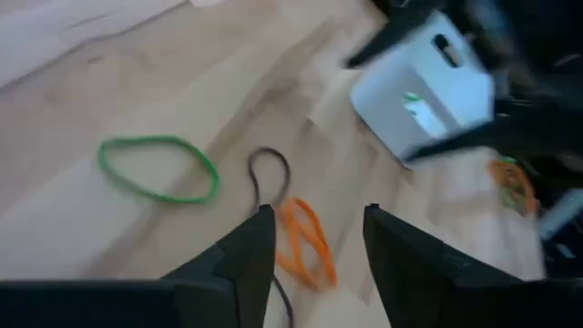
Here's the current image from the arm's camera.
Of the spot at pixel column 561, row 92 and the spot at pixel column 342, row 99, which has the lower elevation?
spot at pixel column 342, row 99
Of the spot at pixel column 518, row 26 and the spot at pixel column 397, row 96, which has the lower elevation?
spot at pixel column 397, row 96
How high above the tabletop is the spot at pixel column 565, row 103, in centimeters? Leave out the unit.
16.4
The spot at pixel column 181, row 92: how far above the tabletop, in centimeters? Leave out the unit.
0.0
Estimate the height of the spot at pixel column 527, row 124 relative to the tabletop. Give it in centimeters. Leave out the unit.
14.9
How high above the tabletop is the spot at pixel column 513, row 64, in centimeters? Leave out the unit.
15.3
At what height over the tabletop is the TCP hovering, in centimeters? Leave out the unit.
10.2
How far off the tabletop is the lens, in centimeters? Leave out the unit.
18.4
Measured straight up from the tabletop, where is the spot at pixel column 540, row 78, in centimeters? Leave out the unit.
16.0
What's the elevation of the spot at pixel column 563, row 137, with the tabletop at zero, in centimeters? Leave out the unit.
15.7
